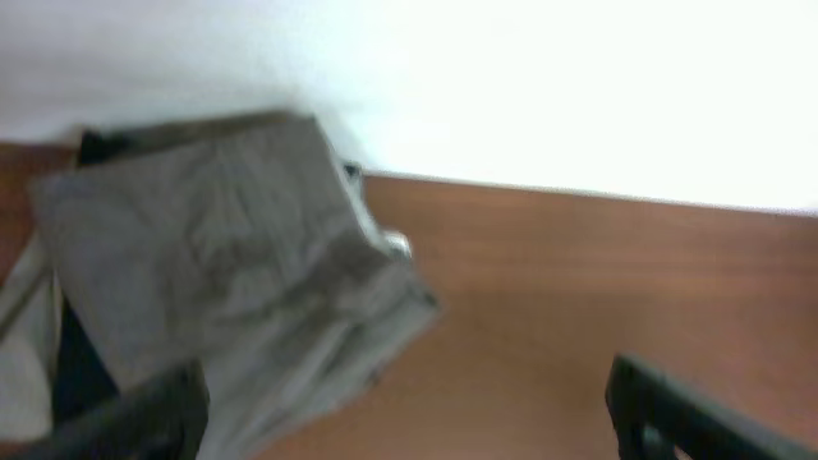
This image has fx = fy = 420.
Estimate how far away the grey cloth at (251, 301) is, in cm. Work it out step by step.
Physical span ≈ 26.7 cm
Edge pixels: (167, 149), (315, 416)
Span in the image = √((315 − 167)² + (416 − 149)²) = 305 px
Distance = focal length × physical span ÷ span in the image = 420 × 26.7 ÷ 305 = 36.8 cm
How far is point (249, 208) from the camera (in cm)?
40.8
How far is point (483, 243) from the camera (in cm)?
53.7
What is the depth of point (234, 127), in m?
0.442
